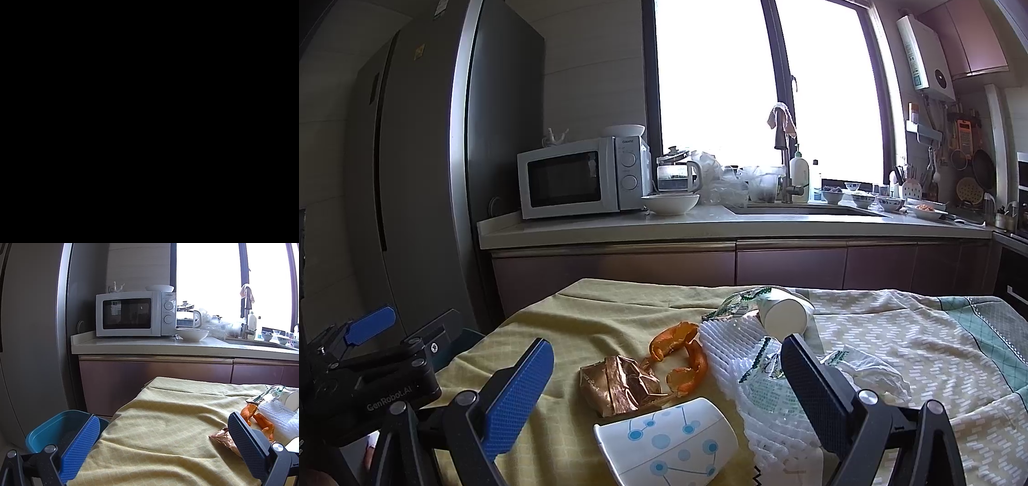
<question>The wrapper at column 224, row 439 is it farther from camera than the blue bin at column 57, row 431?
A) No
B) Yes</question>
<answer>A</answer>
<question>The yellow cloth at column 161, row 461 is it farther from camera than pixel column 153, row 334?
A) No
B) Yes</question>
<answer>A</answer>
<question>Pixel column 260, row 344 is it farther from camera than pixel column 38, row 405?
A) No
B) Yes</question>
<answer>B</answer>
